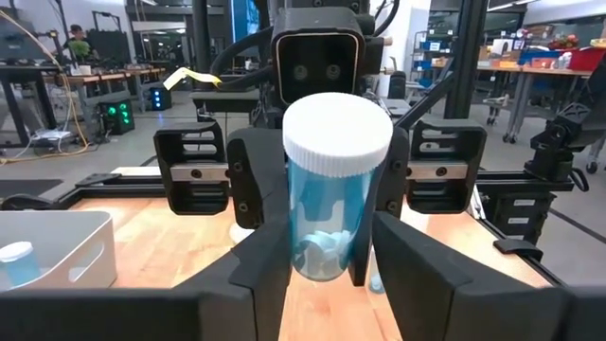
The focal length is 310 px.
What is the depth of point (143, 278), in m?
0.377
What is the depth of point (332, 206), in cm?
8.1
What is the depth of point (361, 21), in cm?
16.5
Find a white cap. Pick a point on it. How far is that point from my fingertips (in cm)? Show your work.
Where the fingertips would meet: pixel (334, 227), depth ~ 11.0 cm
White cap: pixel (337, 127), depth ~ 7.4 cm
Forward = object depth - fingertip depth = 7.4 - 11.0 = -3.6 cm
Right of the fingertips ~ -0.2 cm
Down from the fingertips ~ -3.0 cm
Distance = sqrt(forward**2 + right**2 + down**2) = sqrt((-3.6)**2 + (-0.2)**2 + (-3.0)**2) = 4.7 cm
